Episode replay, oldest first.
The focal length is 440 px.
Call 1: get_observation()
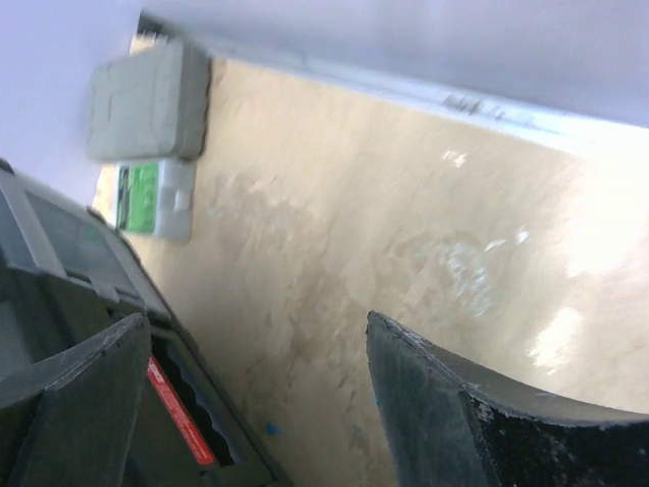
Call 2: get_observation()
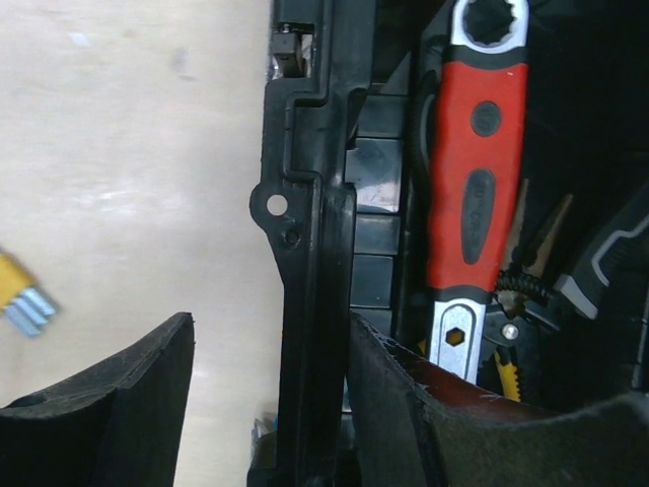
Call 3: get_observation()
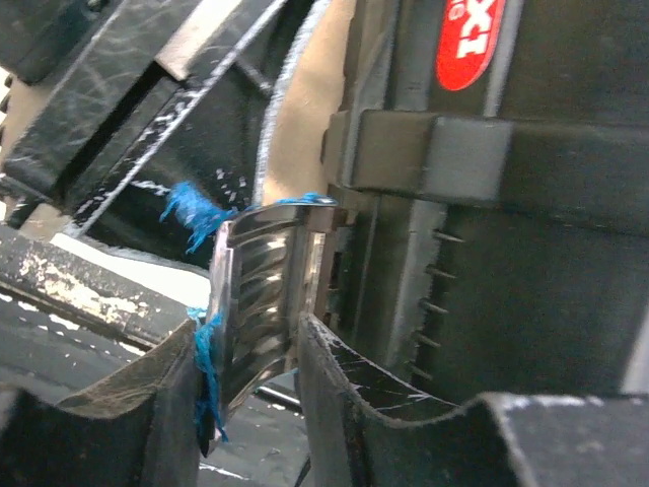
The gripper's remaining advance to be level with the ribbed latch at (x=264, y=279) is 0.3 inches.
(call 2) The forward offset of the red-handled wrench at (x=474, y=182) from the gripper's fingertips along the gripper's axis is 1.0 inches.
